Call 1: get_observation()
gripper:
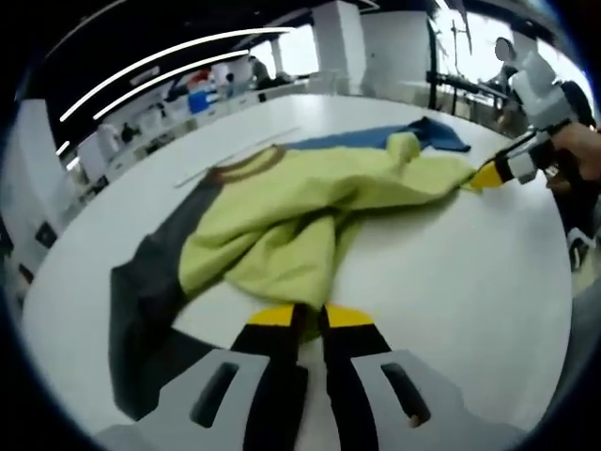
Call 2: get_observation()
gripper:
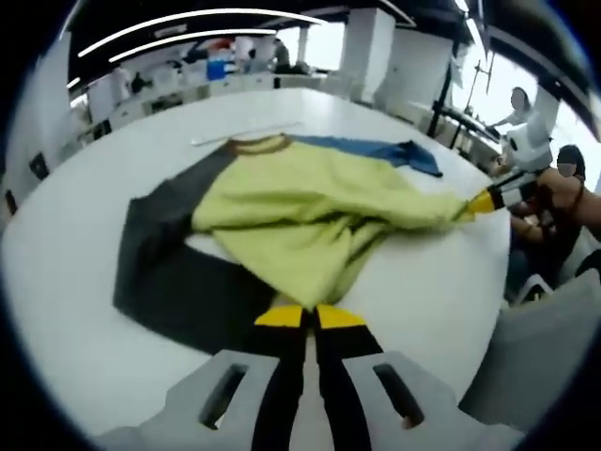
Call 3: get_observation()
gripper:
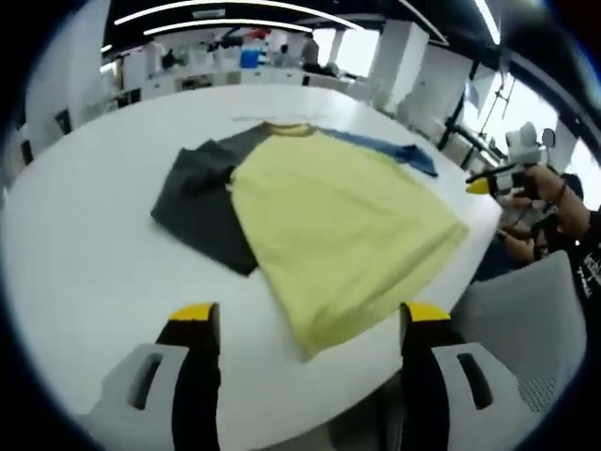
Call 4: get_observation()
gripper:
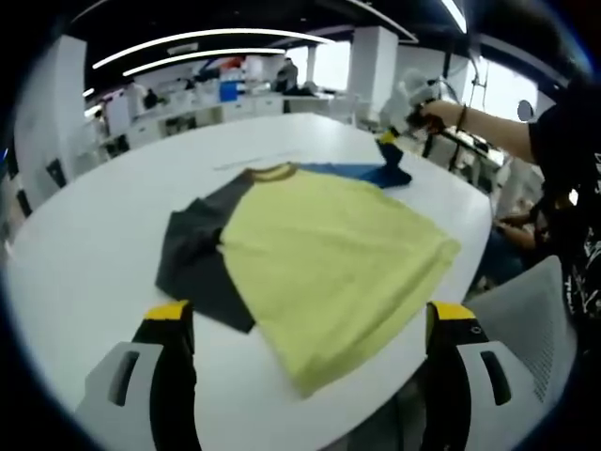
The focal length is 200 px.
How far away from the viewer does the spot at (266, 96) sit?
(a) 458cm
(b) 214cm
(b) 214cm
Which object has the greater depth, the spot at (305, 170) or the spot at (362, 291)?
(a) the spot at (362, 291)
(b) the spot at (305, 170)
(b) the spot at (305, 170)
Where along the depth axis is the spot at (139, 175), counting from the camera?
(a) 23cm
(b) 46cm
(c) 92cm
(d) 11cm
(b) 46cm
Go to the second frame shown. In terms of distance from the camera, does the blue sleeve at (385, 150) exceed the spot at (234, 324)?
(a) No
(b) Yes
(b) Yes
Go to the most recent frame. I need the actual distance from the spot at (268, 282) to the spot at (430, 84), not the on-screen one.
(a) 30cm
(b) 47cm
(b) 47cm
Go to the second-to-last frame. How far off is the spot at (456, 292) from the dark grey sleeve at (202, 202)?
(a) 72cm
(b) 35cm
(b) 35cm
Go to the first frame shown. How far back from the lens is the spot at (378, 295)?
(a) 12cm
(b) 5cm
(a) 12cm
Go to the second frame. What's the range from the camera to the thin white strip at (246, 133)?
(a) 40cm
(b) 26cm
(a) 40cm
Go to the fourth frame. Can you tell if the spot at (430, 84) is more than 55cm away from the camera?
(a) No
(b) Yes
(a) No
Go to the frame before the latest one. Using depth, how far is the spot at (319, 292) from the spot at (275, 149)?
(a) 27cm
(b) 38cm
(a) 27cm
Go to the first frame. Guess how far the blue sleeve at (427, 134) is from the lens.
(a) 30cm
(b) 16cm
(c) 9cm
(a) 30cm
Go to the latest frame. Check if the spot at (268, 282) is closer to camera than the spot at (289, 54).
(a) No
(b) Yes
(b) Yes
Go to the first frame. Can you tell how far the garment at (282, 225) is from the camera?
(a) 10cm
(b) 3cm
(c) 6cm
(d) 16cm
(d) 16cm
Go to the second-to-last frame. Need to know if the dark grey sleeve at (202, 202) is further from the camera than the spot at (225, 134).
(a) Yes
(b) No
(b) No
